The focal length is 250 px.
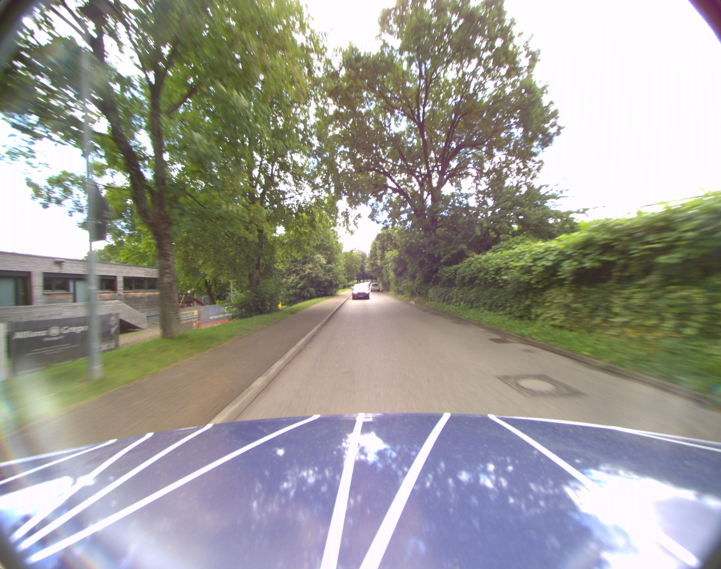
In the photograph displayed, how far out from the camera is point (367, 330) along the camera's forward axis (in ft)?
30.8

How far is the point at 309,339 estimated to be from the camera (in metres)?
7.55

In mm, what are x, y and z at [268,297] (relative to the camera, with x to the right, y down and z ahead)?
(-4787, 545, 13017)

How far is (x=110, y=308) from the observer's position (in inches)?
595

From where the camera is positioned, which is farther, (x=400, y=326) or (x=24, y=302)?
(x=24, y=302)

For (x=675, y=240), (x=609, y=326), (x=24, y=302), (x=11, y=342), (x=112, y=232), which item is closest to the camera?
(x=675, y=240)

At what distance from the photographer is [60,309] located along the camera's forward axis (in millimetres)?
12501

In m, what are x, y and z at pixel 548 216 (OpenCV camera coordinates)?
(8.56, -3.25, 11.63)

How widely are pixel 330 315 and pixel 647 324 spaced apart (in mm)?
11127

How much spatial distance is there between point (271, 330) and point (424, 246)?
11205 millimetres

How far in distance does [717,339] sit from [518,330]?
3.62m

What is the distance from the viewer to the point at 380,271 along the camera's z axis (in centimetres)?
4754

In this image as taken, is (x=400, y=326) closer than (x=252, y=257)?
Yes

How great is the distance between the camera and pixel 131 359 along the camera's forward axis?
5.32 m

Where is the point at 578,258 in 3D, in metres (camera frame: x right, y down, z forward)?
(4.89, -0.65, 5.70)

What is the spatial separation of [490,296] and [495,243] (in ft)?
20.0

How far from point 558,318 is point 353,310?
38.8 ft

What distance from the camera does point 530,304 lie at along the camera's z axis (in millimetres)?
7126

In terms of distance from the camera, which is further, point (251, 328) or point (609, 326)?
point (251, 328)

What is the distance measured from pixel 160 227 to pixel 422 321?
952 cm

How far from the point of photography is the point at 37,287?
1248 centimetres

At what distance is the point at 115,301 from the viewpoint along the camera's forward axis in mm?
16699

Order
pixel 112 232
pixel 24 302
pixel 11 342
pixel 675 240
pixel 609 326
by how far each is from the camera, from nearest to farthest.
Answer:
pixel 675 240 → pixel 609 326 → pixel 11 342 → pixel 112 232 → pixel 24 302
